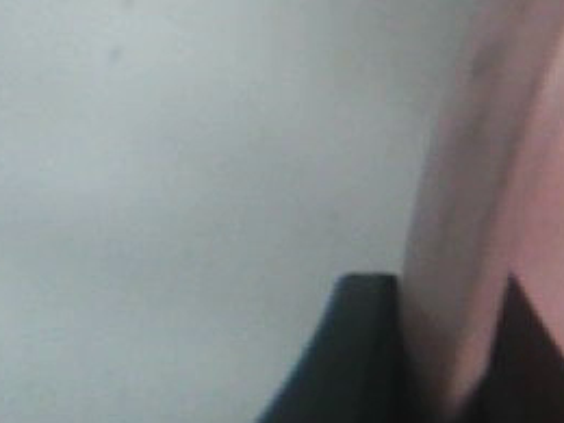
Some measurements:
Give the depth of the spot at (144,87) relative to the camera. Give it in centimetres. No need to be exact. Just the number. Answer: 21
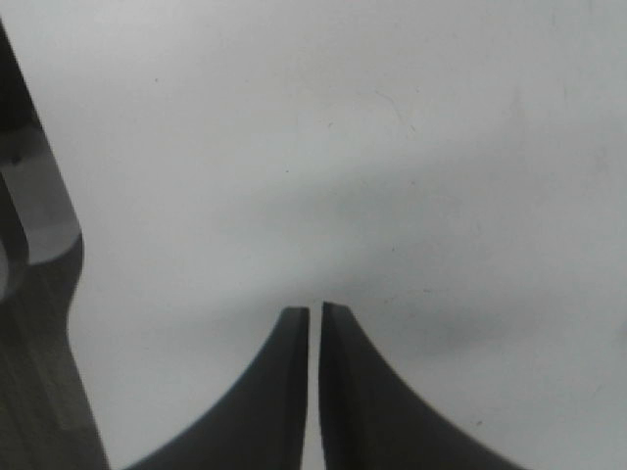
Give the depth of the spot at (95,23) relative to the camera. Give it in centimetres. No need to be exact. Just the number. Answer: 22
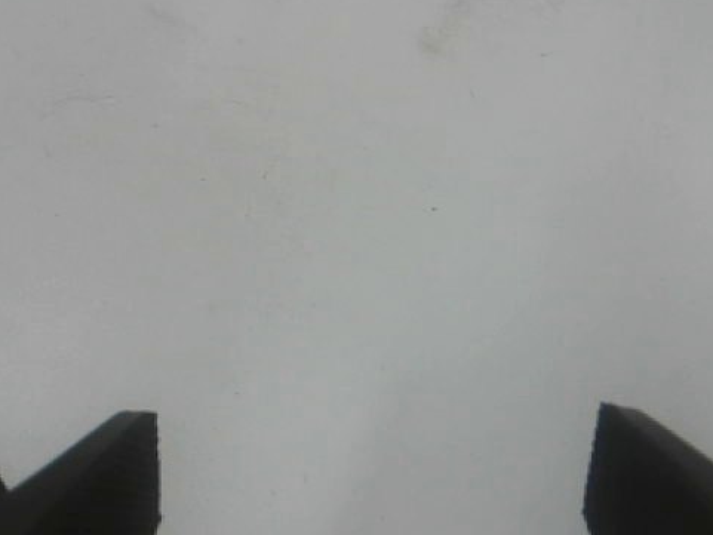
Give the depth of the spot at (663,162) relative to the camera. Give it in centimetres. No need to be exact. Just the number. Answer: 42
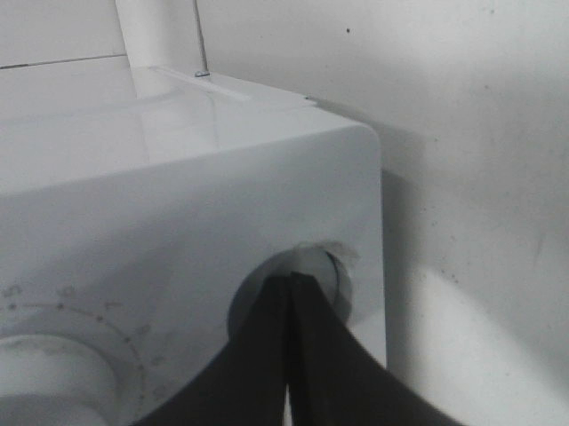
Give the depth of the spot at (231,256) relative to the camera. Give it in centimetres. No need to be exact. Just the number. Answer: 10
